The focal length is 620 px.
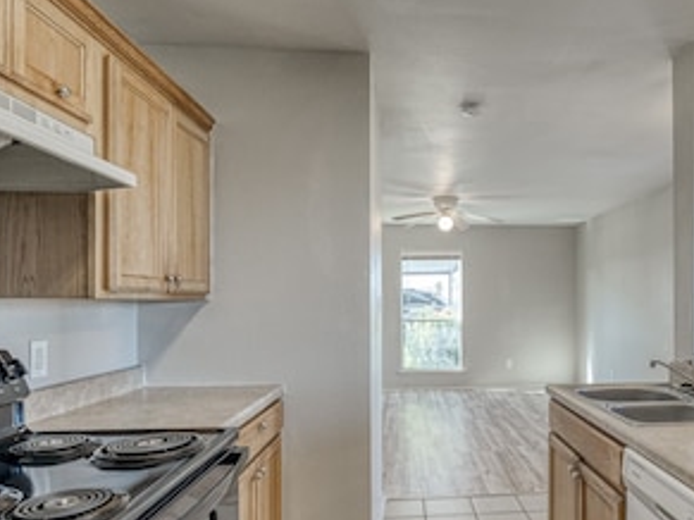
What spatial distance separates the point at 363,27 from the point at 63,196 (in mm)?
1291

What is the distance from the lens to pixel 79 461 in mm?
1689

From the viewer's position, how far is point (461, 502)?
12.3 ft

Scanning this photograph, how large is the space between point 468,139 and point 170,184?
235cm

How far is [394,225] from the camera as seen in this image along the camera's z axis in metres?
8.43

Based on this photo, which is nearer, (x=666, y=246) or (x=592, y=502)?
(x=592, y=502)

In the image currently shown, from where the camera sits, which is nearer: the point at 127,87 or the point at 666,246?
the point at 127,87

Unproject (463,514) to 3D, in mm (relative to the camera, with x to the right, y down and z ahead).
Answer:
(710, 1527, 3540)

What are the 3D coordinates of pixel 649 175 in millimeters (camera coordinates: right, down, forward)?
(2682, -749, 5113)

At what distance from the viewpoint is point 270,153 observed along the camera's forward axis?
2917mm

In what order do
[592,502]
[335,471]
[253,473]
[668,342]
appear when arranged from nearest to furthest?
[592,502], [253,473], [335,471], [668,342]

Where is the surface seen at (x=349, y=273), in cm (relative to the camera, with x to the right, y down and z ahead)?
(4, 7, 284)

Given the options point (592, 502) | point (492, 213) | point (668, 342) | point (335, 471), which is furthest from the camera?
point (492, 213)

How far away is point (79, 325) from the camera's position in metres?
2.53

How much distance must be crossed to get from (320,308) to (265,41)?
1169 mm

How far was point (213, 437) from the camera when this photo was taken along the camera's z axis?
1.85m

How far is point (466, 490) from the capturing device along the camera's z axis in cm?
398

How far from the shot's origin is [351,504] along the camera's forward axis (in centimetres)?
275

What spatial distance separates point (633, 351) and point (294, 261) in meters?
4.81

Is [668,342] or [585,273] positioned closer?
[668,342]

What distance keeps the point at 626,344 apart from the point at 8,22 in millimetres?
6304

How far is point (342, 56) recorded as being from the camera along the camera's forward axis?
2899 millimetres

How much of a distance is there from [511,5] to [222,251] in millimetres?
1588
